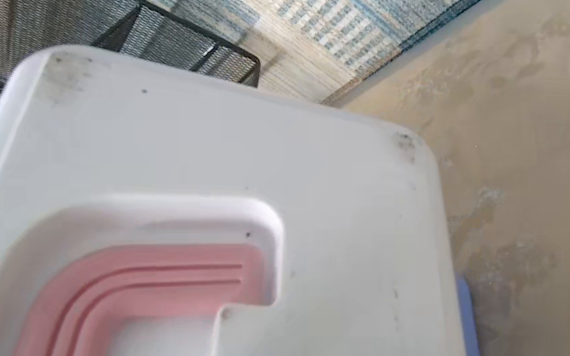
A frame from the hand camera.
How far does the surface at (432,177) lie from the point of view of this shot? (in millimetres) 134 mm
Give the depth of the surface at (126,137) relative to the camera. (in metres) 0.125 m
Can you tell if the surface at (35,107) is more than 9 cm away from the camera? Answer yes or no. yes
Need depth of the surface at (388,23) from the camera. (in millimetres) 434 mm
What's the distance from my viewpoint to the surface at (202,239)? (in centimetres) 12.5 cm
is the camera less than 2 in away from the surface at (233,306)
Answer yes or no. no
